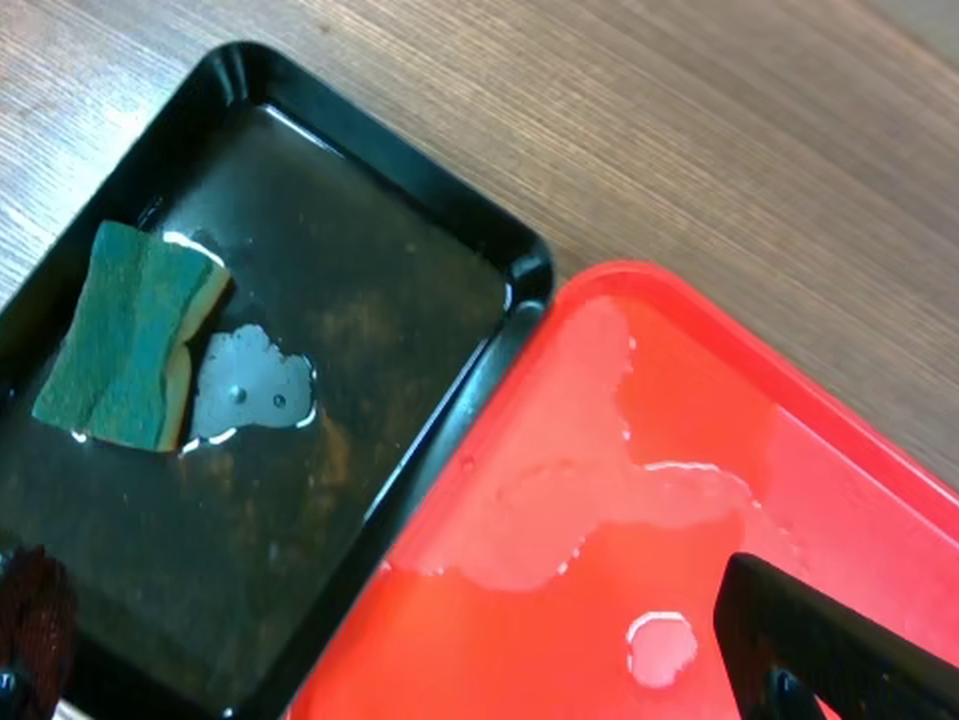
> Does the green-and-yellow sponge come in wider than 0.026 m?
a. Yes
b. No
a.
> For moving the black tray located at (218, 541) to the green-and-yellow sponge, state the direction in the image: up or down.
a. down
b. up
b.
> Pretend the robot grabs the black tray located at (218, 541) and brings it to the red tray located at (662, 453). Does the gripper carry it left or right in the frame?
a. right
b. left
a.
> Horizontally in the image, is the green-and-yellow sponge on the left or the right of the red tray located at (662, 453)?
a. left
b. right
a.
